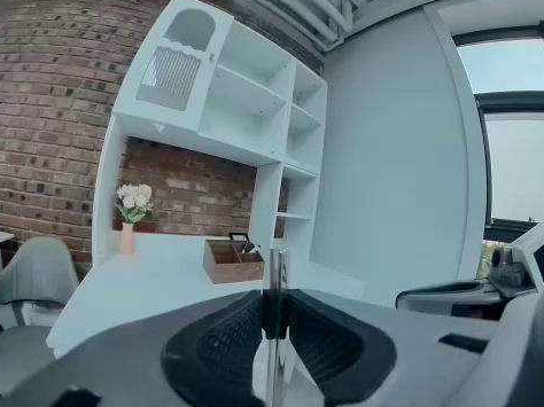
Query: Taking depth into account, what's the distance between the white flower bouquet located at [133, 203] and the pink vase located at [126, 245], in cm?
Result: about 20.3 centimeters
